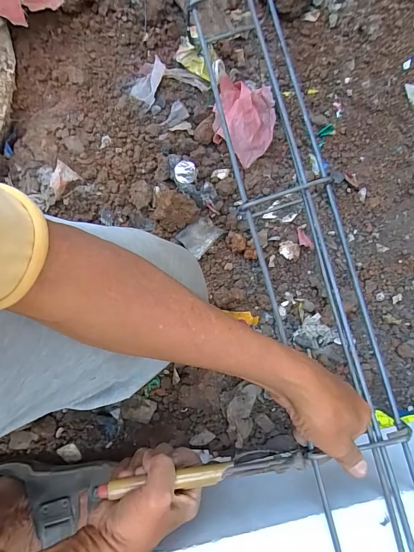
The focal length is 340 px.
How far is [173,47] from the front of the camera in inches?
27.15

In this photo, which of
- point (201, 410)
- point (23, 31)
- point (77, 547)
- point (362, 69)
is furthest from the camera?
point (362, 69)

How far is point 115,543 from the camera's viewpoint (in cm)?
32.1

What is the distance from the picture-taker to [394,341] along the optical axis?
0.619 meters

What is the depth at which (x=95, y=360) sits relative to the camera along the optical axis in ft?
1.107

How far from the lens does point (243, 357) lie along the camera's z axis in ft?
0.998

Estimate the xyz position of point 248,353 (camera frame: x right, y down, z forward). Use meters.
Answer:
(0.037, 0.069, 0.306)

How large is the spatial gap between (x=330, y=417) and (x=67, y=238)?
28.0 centimetres

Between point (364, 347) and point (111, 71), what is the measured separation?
2.287 ft

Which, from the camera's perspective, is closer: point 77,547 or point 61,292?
point 61,292

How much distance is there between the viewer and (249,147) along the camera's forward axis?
0.642 metres

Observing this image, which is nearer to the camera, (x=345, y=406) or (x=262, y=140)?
(x=345, y=406)

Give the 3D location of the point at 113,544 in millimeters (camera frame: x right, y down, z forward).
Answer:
(-88, 251, 321)

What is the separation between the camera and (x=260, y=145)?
64.8 cm

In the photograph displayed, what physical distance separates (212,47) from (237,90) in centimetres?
11.0

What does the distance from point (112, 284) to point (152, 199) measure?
1.199 feet

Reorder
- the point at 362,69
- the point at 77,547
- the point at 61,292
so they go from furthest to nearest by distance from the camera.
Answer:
1. the point at 362,69
2. the point at 77,547
3. the point at 61,292

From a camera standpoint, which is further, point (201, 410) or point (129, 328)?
point (201, 410)

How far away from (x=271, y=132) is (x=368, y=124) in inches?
7.91

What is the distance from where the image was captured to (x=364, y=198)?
65.8 cm

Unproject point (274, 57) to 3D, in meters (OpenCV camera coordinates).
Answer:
(0.142, -0.459, 0.718)

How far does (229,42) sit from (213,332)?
66.2 centimetres

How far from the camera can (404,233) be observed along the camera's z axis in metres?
0.650
